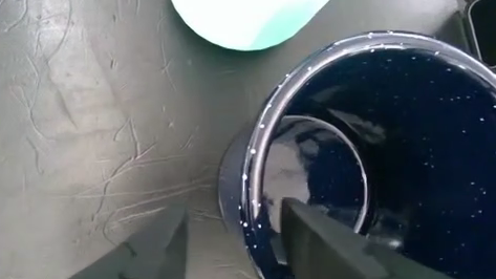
1. What is the projected distance from the fingertips to the dark navy mug along the approach direction? (in millimeters) Answer in JSON.
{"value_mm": 63}
2. Give the horizontal offset in the image from the fingertips to the dark navy mug. (in millimeters) Answer in JSON. Count left as positive.
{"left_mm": -82}
